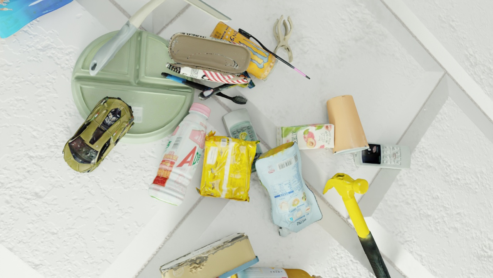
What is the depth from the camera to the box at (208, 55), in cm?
67.6
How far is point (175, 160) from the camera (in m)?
0.642
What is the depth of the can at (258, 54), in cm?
73.8
